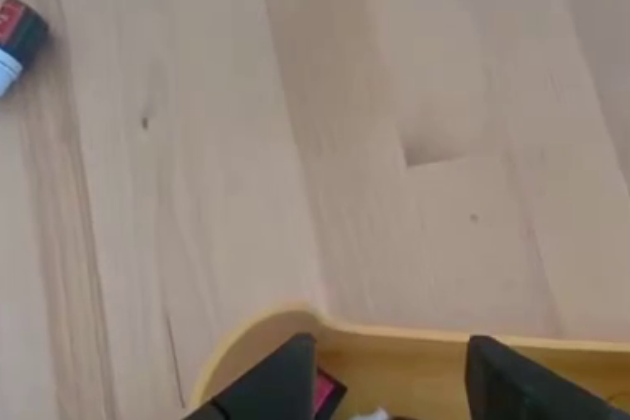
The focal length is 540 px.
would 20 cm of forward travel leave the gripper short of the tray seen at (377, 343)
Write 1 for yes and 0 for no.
0
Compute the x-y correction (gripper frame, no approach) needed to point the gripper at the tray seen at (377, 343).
0.4 cm to the right / 3.0 cm down
